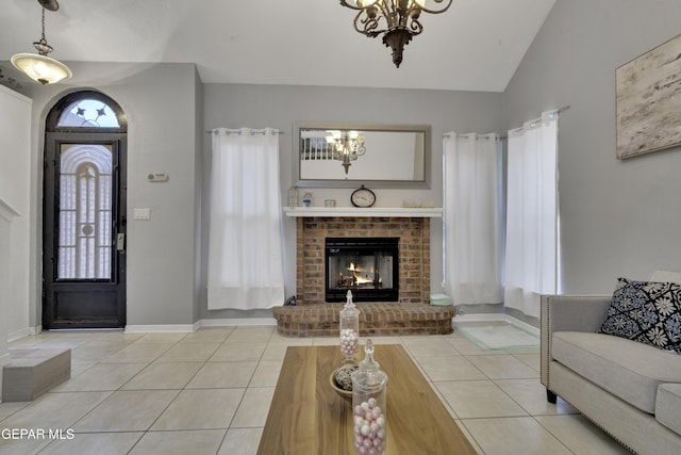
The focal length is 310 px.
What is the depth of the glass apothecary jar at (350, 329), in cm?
166.5
